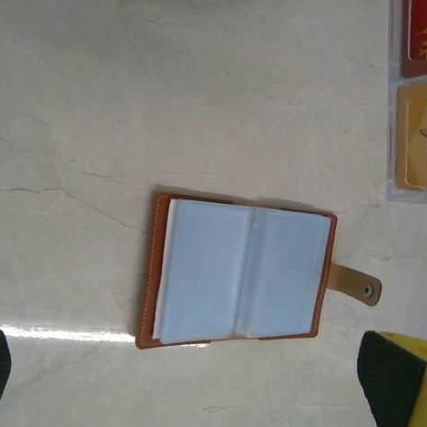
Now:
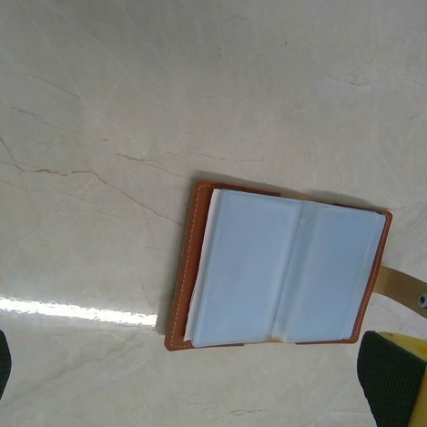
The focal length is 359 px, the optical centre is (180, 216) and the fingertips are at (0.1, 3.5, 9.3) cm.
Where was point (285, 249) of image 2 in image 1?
[240, 251]
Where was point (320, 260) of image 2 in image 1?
[274, 260]
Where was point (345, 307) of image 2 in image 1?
[302, 303]
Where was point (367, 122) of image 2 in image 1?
[306, 136]
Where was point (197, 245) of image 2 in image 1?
[159, 250]
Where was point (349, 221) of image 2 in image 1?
[297, 224]
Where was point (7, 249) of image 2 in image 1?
out of view
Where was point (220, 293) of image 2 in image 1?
[183, 293]
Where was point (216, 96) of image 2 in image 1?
[169, 120]
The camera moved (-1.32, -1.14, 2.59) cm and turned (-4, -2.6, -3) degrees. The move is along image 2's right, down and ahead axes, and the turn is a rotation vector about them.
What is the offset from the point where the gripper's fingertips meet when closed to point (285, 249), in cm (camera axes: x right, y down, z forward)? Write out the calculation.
In image 1: (240, 251)
Lens distortion: small
With the camera's turn undone = (240, 251) rotated by (4, 2.6, 3) degrees = (255, 230)
Parallax in x = 255 - 285 = -30 px
Pixels from centre = 255 - 180 = 75 px
Depth = (focal length * move right - pixels from centre * move ahead) / parallax = (359 * (-1.32) - 75 * 2.59) / (-30) = (-473.88 - 194.25) / (-30) = -668.13 / (-30) = 22.3 cm
Right of the camera = (x - centre x) * depth / focal length = (285 - 180) * 22.3 / 359 = 6.5 cm
Down from the camera = (y - centre y) * depth / focal length = (249 - 216) * 22.3 / 359 = 2.0 cm
From the fingertips = (right, down, depth) - fingertips = (6.5, 2.0, 22.3) - (0.1, 3.5, 9.3) = (6.4, -1.5, 13.0) cm
Between the fingers? no
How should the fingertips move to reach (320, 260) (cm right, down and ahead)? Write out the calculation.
In image 1: (274, 260)
Lens distortion: small
With the camera's turn undone = (274, 260) rotated by (4, 2.6, 3) degrees = (289, 240)
Parallax in x = 289 - 320 = -31 px
Pixels from centre = 289 - 180 = 109 px
Depth = (focal length * move right - pixels from centre * move ahead) / parallax = (359 * (-1.32) - 109 * 2.59) / (-31) = (-473.88 - 282.31) / (-31) = -756.19 / (-31) = 24.4 cm
Right of the camera = (x - centre x) * depth / focal length = (320 - 180) * 24.4 / 359 = 9.5 cm
Down from the camera = (y - centre y) * depth / focal length = (260 - 216) * 24.4 / 359 = 3.0 cm
From the fingertips = (right, down, depth) - fingertips = (9.5, 3.0, 24.4) - (0.1, 3.5, 9.3) = (9.4, -0.5, 15.1) cm
Between the fingers? no
